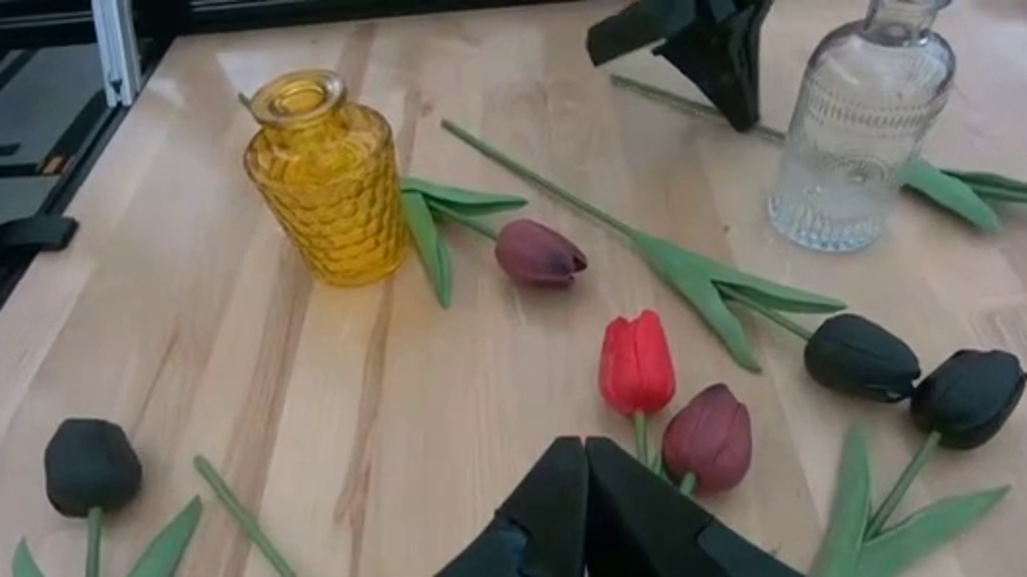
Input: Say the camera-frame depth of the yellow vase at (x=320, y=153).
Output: 292 millimetres.
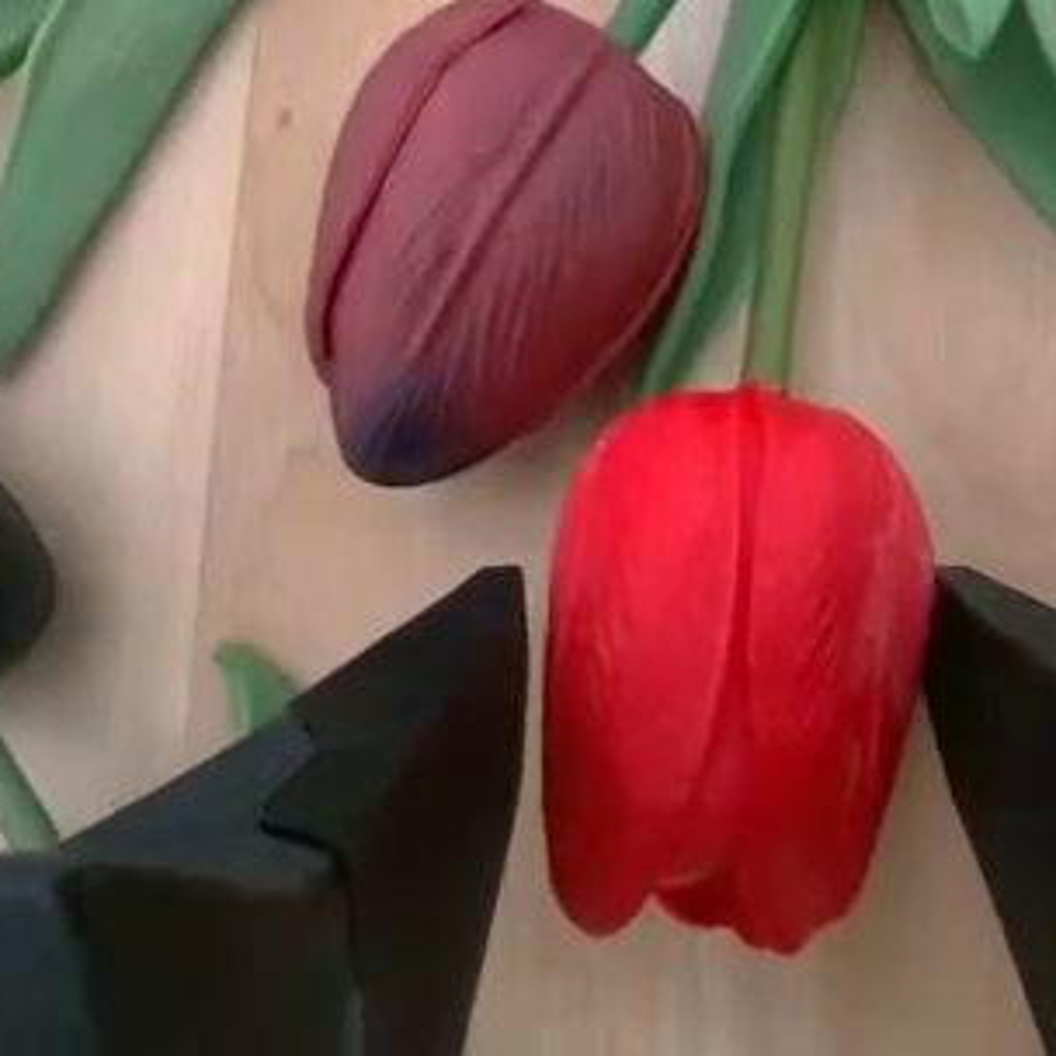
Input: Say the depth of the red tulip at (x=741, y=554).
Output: 90 millimetres.
